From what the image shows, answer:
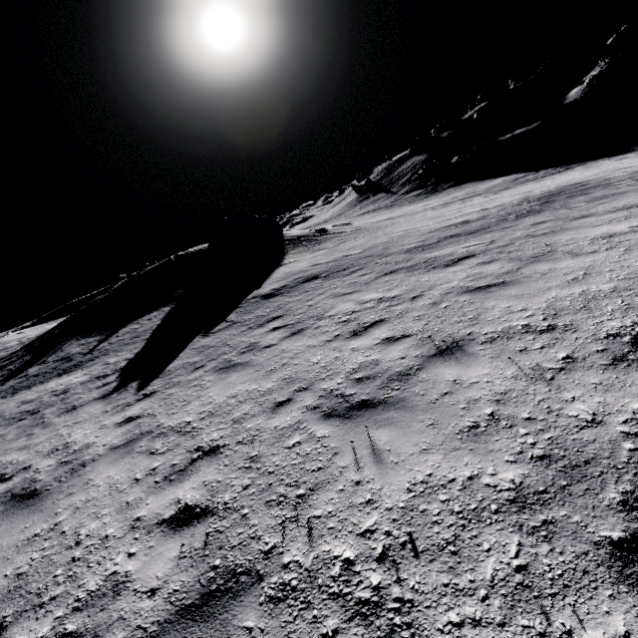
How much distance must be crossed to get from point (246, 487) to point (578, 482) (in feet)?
10.6

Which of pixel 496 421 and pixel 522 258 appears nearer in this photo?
pixel 496 421

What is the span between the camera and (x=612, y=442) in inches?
107

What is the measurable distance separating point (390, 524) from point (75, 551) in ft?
12.4

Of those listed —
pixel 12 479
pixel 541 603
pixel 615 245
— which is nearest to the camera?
pixel 541 603

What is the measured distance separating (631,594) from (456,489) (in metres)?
1.14

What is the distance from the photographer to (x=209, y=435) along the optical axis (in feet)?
16.8

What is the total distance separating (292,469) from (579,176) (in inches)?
1032

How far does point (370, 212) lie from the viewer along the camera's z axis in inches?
1997

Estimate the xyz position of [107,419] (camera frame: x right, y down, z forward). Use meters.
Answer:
(-4.90, 2.32, 7.38)

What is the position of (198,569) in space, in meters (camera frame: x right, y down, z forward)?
(-1.12, 2.35, 2.99)

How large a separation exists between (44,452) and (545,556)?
881 cm

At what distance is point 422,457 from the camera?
10.7 ft

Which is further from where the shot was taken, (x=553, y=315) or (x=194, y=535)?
(x=553, y=315)

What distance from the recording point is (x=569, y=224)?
29.9 ft

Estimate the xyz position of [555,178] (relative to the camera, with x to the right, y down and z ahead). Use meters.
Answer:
(17.82, -10.54, 24.02)

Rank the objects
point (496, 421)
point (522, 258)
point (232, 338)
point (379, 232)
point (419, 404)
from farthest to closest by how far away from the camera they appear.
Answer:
point (379, 232)
point (232, 338)
point (522, 258)
point (419, 404)
point (496, 421)

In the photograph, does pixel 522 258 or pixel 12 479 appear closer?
pixel 12 479

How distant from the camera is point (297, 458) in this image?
3910 mm

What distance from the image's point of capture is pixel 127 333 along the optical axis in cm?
1614

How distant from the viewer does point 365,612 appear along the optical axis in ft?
7.30

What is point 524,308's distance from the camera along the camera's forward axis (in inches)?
208

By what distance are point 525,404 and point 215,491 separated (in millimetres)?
3696
